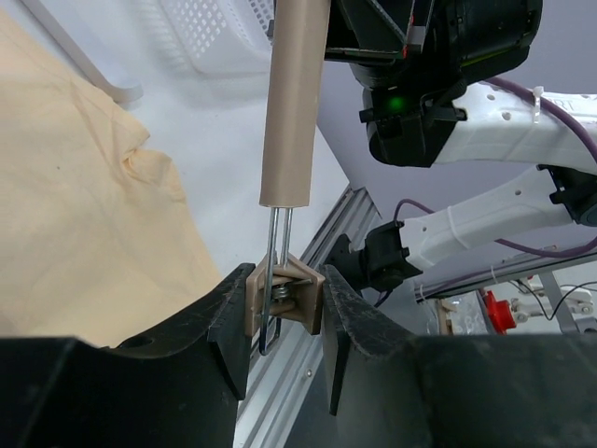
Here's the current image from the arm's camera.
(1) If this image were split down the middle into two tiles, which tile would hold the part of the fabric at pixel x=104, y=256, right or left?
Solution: left
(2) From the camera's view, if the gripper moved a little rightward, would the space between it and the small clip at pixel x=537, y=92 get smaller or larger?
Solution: smaller
